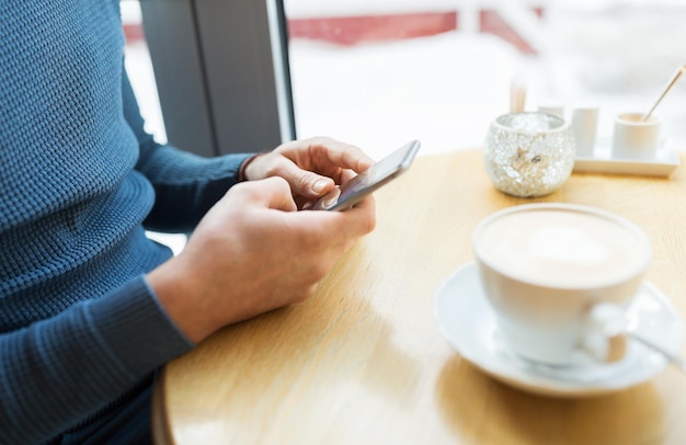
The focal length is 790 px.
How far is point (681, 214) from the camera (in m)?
0.744
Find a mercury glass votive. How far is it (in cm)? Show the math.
Position in the image: (529, 153)
Edge pixels: (484, 162), (573, 144)
Size in the image = sqrt((573 - 484)^2 + (162 - 144)^2) = 91 px
Real size ≈ 8.9 cm
Distance from the camera = focal length * real size / size in the image = 790 * 8.9 / 91 = 77.3 cm
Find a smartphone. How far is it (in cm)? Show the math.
Position in the image: (368, 180)
Edge pixels: (311, 209), (420, 144)
Size in the image = sqrt((420 - 311)^2 + (209 - 144)^2) = 127 px
Real size ≈ 9.9 cm
Distance from the camera = focal length * real size / size in the image = 790 * 9.9 / 127 = 61.6 cm
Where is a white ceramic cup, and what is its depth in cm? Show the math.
Position in the image: (560, 277)
Edge pixels: (475, 236), (624, 310)
Size in the image = sqrt((624 - 475)^2 + (310 - 236)^2) = 166 px
Real size ≈ 10.7 cm
Distance from the camera = focal length * real size / size in the image = 790 * 10.7 / 166 = 50.9 cm
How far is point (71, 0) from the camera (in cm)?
70.6
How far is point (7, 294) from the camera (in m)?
0.634
